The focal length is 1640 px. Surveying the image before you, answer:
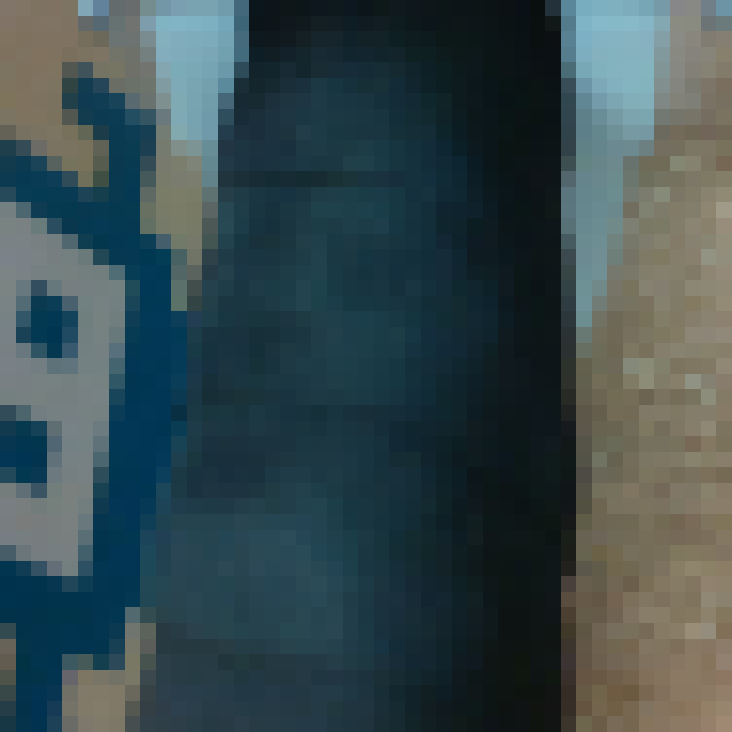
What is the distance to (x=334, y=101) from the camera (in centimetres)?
13.6

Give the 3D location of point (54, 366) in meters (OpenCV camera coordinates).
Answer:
(-0.036, 0.000, 0.194)

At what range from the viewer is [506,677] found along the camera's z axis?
12.3 centimetres

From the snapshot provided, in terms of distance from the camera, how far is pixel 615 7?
146 mm

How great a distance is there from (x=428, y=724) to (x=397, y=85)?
0.171 ft

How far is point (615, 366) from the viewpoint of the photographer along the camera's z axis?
0.903 ft

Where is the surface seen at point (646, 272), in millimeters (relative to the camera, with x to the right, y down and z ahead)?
(48, -16, 279)

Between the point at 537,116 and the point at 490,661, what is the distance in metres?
0.048

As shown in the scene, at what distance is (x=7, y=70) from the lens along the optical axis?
0.639ft

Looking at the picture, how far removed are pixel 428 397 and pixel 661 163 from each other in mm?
171

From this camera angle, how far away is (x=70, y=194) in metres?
0.201

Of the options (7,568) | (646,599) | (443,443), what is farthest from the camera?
(646,599)

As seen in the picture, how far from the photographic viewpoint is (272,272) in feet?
0.432

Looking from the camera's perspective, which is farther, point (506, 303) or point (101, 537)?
point (101, 537)

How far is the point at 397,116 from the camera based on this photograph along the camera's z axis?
0.443ft

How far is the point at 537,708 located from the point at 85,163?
105 mm

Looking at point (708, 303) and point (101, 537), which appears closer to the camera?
point (101, 537)

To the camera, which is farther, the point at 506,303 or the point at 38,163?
the point at 38,163

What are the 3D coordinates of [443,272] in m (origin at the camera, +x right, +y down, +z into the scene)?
(0.006, -0.007, 0.129)

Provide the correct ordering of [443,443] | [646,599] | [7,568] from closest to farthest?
[443,443] → [7,568] → [646,599]

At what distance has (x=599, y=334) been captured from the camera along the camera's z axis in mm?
279
